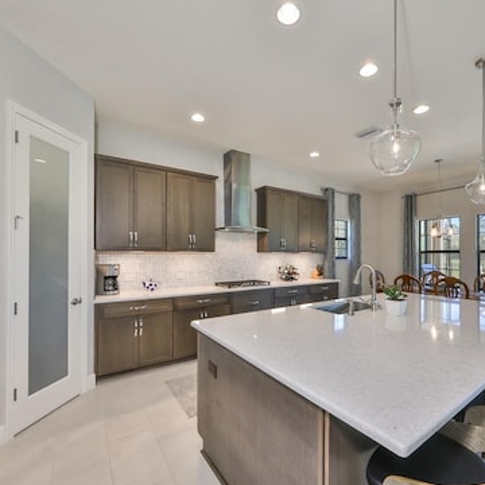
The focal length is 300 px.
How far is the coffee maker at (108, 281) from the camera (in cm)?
340.2
